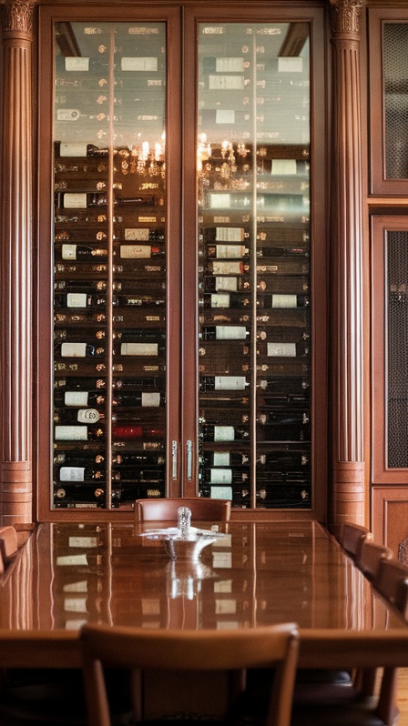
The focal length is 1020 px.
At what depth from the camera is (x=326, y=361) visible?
16.2ft

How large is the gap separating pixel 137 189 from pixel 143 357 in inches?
32.2

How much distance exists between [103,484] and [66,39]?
2.18 metres

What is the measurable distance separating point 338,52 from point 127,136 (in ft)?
3.54

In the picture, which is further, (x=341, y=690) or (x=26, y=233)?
(x=26, y=233)

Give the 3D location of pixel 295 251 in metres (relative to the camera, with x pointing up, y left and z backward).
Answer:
(0.54, -0.45, -5.01)

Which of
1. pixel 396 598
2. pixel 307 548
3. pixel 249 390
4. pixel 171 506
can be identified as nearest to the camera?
pixel 396 598

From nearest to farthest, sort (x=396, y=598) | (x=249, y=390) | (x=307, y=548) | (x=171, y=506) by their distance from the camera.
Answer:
(x=396, y=598) < (x=307, y=548) < (x=171, y=506) < (x=249, y=390)

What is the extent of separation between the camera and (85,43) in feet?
16.5

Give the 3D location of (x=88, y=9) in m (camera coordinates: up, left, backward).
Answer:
(1.71, 0.56, -4.99)

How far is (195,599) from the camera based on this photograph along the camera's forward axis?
2.58 meters

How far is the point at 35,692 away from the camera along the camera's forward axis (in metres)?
2.73

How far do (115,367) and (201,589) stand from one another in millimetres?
2341

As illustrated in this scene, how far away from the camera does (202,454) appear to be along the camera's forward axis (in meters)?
4.96

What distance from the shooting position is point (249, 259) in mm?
5000

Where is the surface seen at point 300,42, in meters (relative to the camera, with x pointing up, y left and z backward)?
(1.56, -0.47, -5.03)

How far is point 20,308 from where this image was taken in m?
4.82

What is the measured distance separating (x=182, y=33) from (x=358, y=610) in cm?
341

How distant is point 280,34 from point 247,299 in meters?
1.31

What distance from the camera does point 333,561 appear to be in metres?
3.18

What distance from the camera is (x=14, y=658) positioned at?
218cm

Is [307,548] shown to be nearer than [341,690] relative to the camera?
No

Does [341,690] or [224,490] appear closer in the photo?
[341,690]
